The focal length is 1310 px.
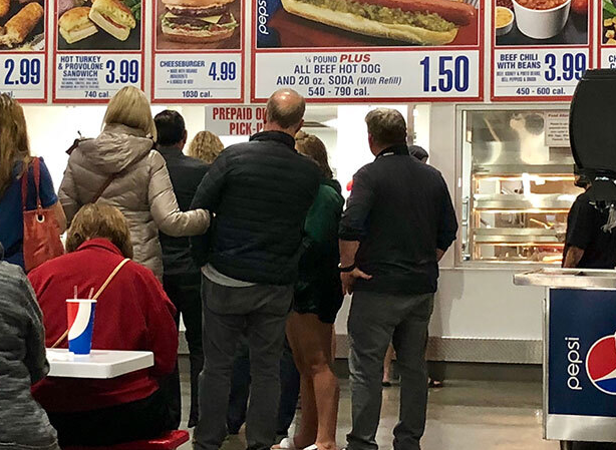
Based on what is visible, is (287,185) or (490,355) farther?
(490,355)

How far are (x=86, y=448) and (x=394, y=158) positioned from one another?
253 cm

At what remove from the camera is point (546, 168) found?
9.07m

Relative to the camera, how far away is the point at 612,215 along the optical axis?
258 inches

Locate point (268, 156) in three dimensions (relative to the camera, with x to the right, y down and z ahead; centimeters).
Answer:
(-17, -30, 574)

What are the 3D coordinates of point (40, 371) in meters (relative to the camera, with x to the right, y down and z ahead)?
(-0.69, 0.38, 3.38)

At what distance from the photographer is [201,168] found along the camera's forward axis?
256 inches

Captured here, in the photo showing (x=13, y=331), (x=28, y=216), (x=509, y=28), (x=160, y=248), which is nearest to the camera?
(x=13, y=331)

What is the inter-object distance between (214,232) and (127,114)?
0.65m

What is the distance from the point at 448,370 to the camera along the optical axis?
357 inches

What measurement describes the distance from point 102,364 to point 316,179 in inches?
89.9

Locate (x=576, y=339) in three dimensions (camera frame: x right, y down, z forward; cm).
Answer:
(121, 52, 603)

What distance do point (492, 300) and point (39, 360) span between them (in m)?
5.81

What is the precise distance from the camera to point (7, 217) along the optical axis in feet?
16.6

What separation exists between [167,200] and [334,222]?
39.4 inches

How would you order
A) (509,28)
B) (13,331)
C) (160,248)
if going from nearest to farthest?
(13,331)
(160,248)
(509,28)

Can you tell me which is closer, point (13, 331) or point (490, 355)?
point (13, 331)

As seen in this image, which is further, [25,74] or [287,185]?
[25,74]

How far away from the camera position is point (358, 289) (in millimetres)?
6112

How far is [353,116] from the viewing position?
942cm

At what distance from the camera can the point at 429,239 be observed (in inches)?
244

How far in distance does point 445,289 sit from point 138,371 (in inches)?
189

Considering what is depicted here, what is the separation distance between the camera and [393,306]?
6.11m
